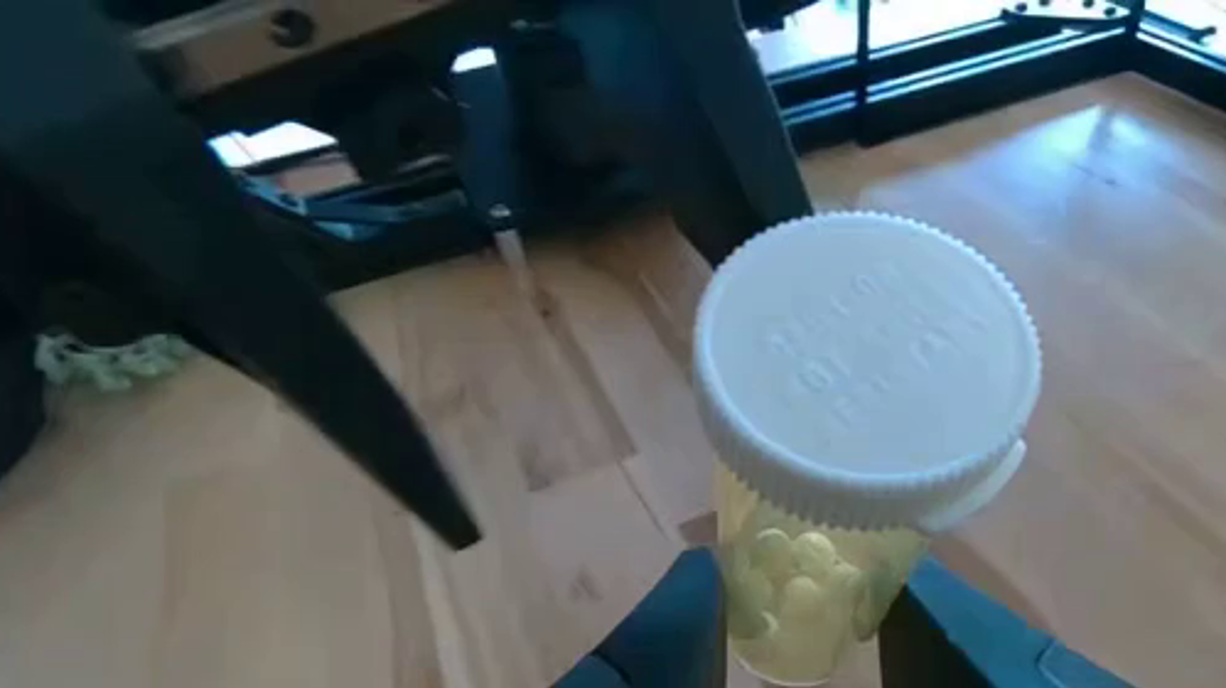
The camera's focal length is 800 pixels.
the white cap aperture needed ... 1.0 inches.
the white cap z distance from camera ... 2.3 inches.
